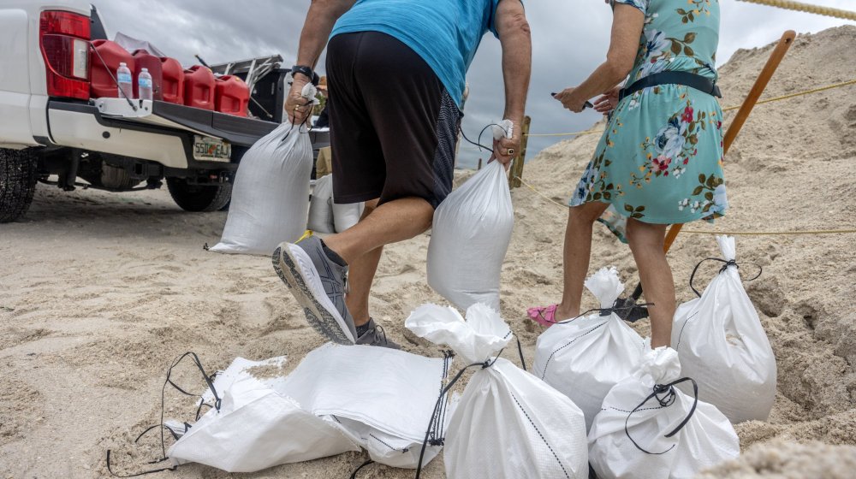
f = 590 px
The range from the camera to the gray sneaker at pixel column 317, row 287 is 1.4 m.
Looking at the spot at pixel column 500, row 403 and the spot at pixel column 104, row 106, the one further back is the spot at pixel column 104, row 106.
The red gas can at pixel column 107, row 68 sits 3.0 m from the camera.
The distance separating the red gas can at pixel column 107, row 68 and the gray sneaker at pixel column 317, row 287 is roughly 2.3 m.
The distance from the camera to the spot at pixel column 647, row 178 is 1.7 m.
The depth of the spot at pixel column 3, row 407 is 1.4 m.
